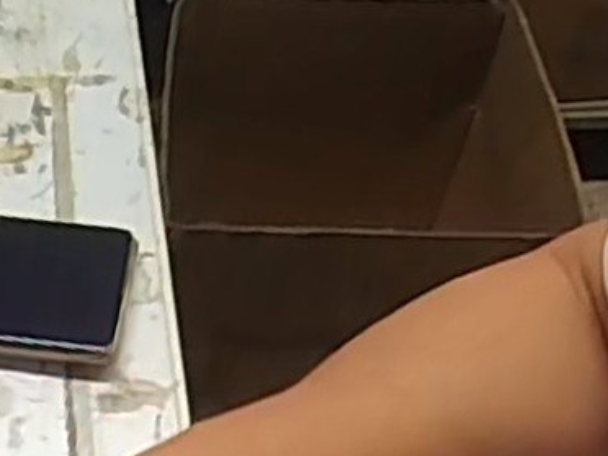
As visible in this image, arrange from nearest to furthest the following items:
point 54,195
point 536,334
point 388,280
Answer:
point 536,334, point 54,195, point 388,280

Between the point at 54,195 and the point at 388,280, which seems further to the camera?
the point at 388,280

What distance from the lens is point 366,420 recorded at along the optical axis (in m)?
0.303

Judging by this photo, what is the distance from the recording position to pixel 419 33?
1188 millimetres

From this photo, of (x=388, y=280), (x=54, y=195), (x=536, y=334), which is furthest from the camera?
(x=388, y=280)

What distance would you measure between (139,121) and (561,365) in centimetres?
31.8

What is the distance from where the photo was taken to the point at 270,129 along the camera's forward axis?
3.968 ft

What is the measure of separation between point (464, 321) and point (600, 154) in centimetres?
130.4

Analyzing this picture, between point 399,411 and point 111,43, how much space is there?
379mm

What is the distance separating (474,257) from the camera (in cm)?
100.0

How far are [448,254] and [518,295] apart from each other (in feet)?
2.125

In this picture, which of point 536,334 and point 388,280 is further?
point 388,280

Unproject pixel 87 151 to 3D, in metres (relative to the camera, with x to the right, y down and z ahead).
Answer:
(-0.114, -0.041, 0.579)

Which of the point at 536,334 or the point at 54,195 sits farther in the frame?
the point at 54,195

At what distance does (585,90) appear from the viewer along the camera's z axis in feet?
4.937

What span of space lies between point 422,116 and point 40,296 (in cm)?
80.3

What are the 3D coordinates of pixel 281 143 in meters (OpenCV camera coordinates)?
(-0.025, -0.093, 1.223)

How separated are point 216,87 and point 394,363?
86.2cm

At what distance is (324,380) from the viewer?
1.048ft

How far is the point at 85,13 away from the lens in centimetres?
64.0

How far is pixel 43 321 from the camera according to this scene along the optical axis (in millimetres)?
487

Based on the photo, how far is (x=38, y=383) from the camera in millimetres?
482

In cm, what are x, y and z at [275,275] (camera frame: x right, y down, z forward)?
(-2.6, 4.3, 101.6)
